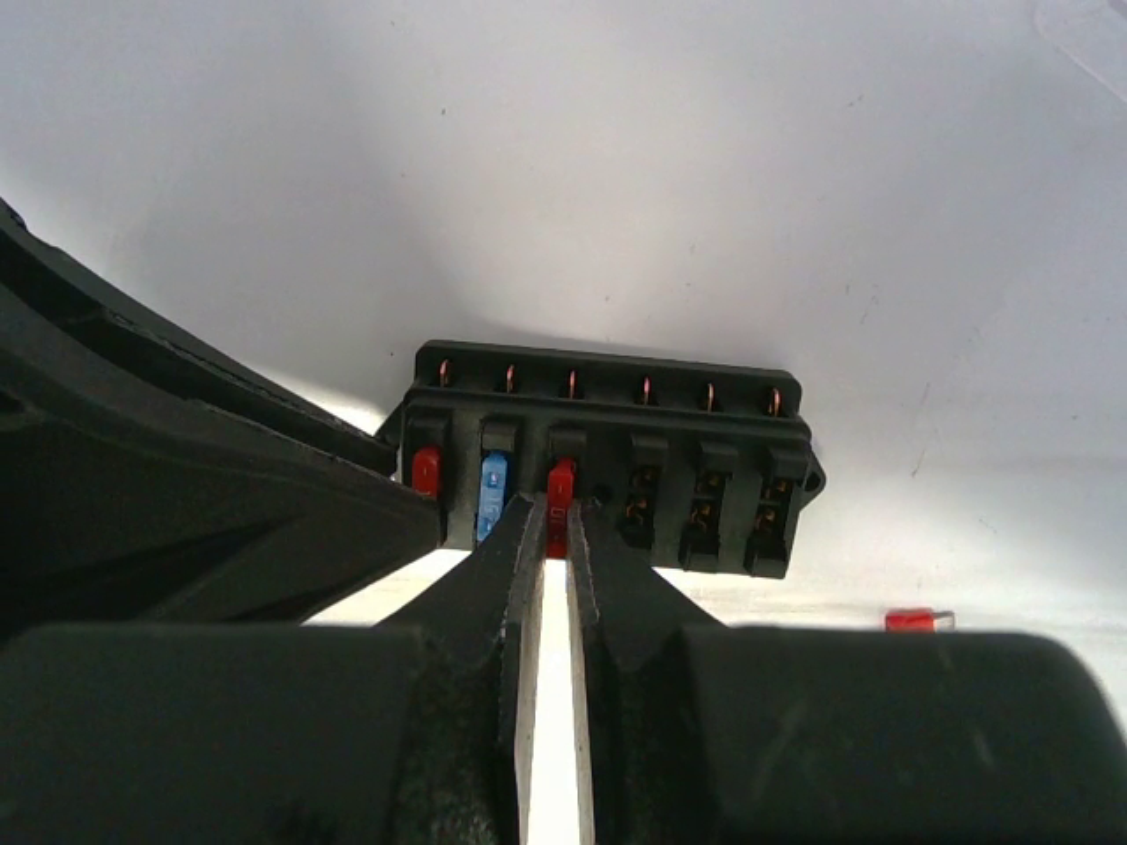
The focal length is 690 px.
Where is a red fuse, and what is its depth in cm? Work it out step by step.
Pixel: (560, 479)
Opposite edges: (559, 557), (562, 458)
Span in the image = √((562 − 559)² + (557 − 458)²) = 99 px
Actual span ≈ 2.1 cm
Depth = focal length × actual span ÷ span in the image = 690 × 2.1 ÷ 99 = 14.6 cm
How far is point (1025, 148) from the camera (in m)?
0.15
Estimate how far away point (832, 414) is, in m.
0.17
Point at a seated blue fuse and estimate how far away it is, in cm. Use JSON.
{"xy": [495, 467], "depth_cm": 14.5}
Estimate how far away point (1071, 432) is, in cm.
17.5
